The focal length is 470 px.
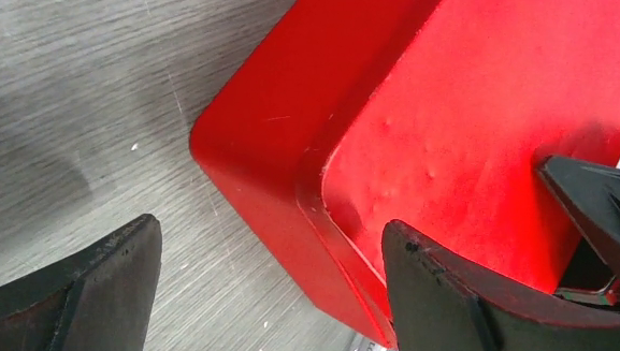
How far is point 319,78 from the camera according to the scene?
158 millimetres

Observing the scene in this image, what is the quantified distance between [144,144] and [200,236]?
0.183ft

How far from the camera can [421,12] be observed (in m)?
0.16

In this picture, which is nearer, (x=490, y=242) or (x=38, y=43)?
(x=38, y=43)

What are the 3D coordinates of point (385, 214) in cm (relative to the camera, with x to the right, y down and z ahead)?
(2.5, 1.3, 16.0)

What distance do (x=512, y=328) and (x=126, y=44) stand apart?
129mm

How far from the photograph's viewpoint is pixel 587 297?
26.6 centimetres

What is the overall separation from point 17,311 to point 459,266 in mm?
84

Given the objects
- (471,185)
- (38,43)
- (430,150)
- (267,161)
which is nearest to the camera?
(38,43)

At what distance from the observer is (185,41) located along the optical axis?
158 mm

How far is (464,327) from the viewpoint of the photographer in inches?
3.36

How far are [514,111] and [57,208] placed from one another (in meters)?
0.18

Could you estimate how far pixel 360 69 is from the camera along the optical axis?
15.3 cm

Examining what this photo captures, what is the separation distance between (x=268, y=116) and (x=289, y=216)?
3.5 cm

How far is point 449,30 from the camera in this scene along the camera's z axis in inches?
6.44

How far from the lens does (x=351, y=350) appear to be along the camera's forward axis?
1.329 feet

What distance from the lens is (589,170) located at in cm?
23.8

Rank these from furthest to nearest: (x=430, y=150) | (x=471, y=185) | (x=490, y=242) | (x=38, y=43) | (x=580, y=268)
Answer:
(x=580, y=268) > (x=490, y=242) > (x=471, y=185) > (x=430, y=150) > (x=38, y=43)

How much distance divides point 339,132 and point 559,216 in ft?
0.59

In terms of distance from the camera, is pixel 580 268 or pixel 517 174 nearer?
pixel 517 174

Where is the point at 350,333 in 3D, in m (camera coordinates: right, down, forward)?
(0.033, 0.132, 0.392)

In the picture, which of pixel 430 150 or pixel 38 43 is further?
pixel 430 150

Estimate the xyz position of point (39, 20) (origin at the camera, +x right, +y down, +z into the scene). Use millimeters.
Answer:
(-72, -41, 117)
